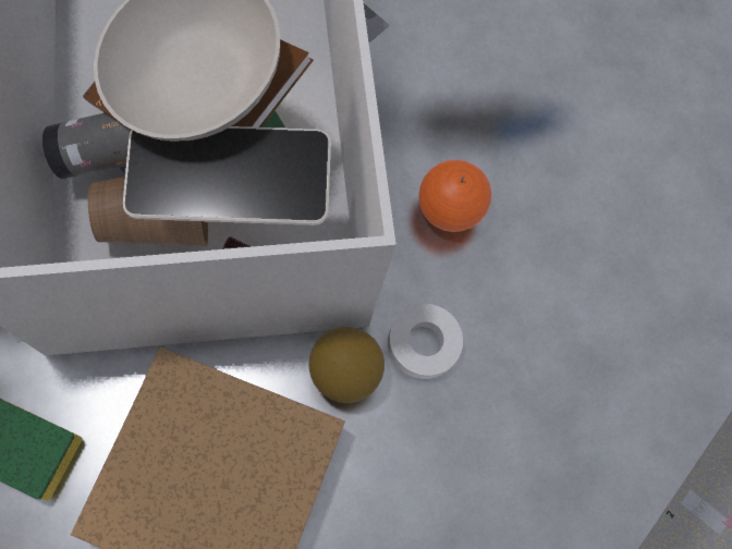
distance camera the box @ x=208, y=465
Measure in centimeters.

The box @ x=208, y=465 lies at roughly 62.3 centimeters from the camera.

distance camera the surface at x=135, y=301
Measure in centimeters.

The surface at x=135, y=301 lies at roughly 56.2 centimeters from the camera.

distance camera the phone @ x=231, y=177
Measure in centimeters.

The phone @ x=231, y=177 lies at roughly 58.0 centimeters from the camera.

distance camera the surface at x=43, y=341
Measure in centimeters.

The surface at x=43, y=341 lies at roughly 63.9 centimeters from the camera.

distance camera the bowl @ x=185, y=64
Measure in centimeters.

The bowl @ x=185, y=64 lies at roughly 60.7 centimeters from the camera.

